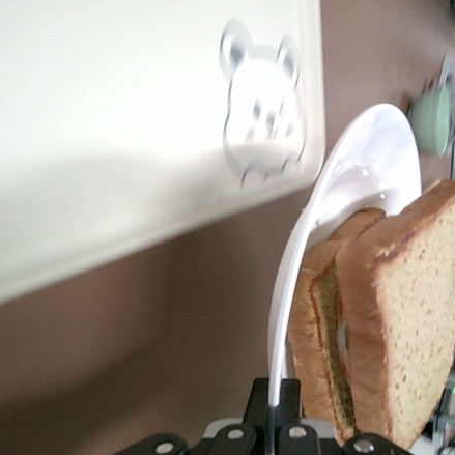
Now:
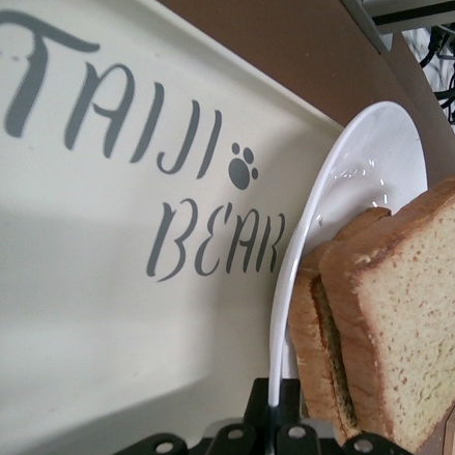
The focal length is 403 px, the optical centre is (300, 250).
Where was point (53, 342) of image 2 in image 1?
out of view
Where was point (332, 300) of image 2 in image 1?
moved
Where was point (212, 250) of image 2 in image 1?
out of view
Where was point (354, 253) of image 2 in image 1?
moved
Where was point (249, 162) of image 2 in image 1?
out of view
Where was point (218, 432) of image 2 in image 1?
on the gripper
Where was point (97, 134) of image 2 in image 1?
out of view
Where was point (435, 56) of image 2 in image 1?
out of view
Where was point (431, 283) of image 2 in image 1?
moved
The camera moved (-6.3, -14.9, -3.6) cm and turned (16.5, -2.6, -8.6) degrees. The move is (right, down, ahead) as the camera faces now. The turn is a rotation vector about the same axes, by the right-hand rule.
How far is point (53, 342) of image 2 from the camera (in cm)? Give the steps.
Same point in image 1: out of view, so can't triangulate
Depth: about 11.3 cm
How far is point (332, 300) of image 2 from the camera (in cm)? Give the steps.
Same point in image 1: it moved, so can't triangulate
Depth: about 17.0 cm
